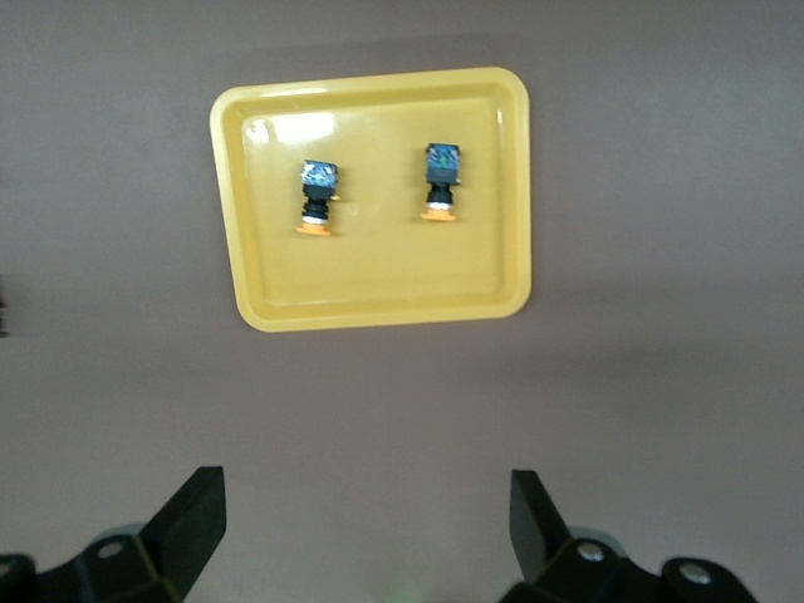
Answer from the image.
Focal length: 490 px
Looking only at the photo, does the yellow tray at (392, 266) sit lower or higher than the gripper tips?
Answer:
Higher.
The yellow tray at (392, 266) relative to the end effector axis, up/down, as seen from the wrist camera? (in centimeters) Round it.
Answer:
up by 5
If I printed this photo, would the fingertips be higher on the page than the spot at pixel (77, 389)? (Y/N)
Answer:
N.
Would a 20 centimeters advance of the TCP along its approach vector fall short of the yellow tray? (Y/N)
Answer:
Y.
